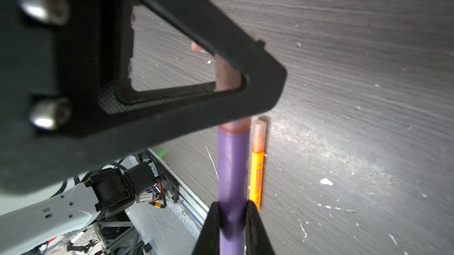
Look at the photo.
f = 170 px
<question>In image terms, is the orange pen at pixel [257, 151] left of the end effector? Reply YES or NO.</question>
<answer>NO</answer>
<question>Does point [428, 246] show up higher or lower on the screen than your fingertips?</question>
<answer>Lower.</answer>
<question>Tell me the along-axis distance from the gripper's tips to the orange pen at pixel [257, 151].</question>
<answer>3.9 in forward.</answer>
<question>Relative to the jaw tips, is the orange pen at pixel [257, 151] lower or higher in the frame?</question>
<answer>Higher.</answer>
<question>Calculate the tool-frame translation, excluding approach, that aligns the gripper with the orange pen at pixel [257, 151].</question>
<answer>1.2 in right; 1.7 in down.</answer>
